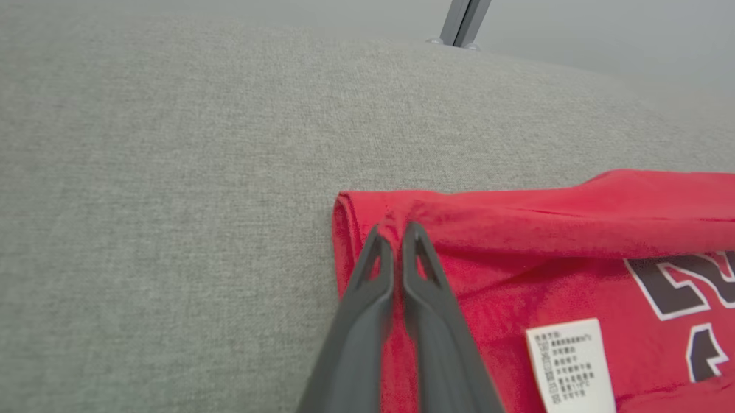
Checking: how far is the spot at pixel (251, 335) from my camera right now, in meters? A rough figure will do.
I'd estimate 0.12 meters.
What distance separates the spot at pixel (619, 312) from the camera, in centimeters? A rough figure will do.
About 14 centimeters from the camera.
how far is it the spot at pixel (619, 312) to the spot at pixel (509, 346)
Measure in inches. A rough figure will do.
2 inches or so.
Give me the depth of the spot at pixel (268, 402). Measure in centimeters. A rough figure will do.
Approximately 11 centimeters.
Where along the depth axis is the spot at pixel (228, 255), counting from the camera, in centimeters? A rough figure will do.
14 centimeters from the camera.
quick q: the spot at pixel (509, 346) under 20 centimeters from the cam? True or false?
True
